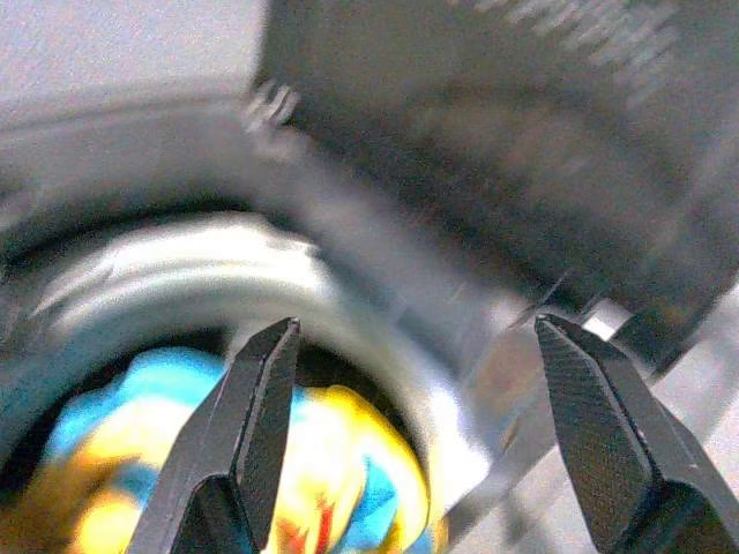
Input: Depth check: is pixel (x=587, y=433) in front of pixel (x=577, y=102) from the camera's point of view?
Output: Yes.
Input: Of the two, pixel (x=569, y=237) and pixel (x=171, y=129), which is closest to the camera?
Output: pixel (x=569, y=237)
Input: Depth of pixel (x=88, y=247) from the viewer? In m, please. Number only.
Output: 0.386
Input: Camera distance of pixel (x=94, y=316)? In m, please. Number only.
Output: 0.392
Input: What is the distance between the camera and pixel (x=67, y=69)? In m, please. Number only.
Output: 0.357
